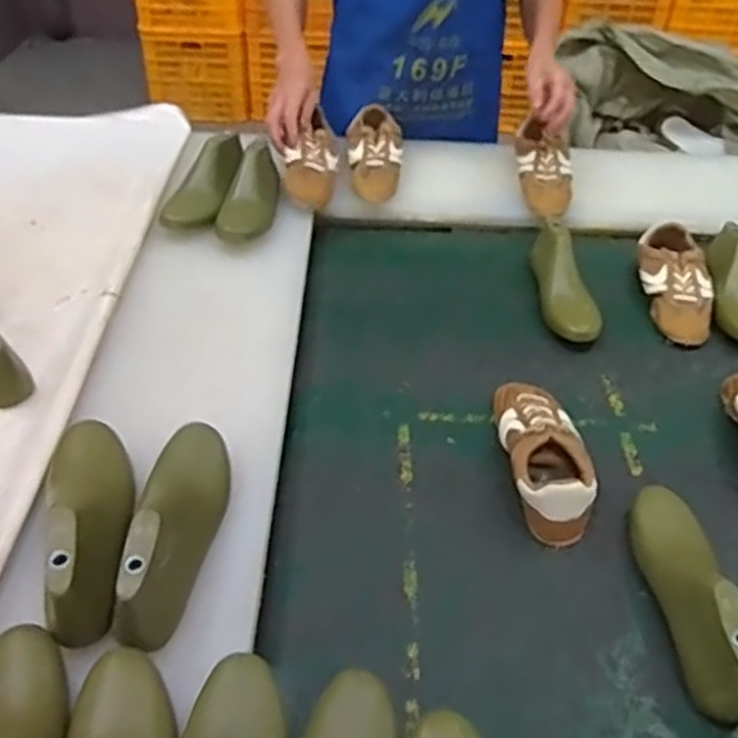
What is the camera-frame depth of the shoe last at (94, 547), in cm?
68.6
